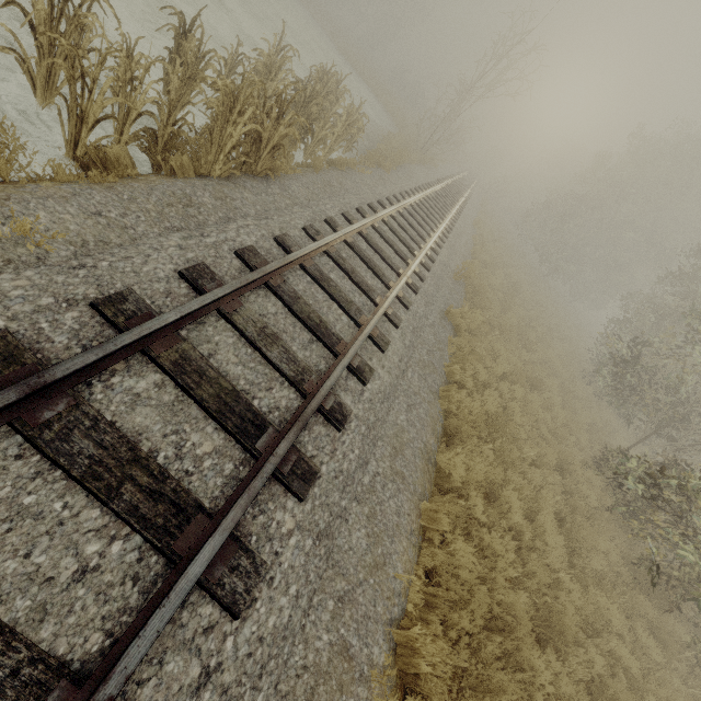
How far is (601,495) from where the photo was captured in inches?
350

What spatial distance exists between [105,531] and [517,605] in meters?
4.97

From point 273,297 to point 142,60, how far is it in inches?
287

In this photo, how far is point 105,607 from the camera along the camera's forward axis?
203cm

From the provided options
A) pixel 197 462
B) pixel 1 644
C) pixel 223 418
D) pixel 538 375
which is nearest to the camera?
pixel 1 644

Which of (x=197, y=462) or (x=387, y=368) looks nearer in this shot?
(x=197, y=462)

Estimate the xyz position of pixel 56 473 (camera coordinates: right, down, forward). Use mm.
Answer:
(-1852, 776, 2207)

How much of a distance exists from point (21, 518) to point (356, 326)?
14.2ft

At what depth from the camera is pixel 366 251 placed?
25.1 feet

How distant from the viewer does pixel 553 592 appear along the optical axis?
575 cm

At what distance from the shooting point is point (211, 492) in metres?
2.76

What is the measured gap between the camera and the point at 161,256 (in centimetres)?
378

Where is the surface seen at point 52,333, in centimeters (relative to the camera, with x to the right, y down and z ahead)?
(-225, -13, 264)

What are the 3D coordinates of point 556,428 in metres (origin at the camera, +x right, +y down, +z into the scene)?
(6.26, 2.37, 10.62)

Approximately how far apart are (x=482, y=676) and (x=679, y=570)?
25.2ft

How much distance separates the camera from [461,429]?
259 inches

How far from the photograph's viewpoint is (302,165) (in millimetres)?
9406

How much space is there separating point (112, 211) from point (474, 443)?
254 inches

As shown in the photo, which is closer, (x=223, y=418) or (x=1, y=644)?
(x=1, y=644)

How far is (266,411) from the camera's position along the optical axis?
3545 mm

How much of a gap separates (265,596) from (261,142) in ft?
22.8

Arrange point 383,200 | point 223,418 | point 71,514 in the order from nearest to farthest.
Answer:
point 71,514 < point 223,418 < point 383,200

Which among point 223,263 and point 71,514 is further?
point 223,263
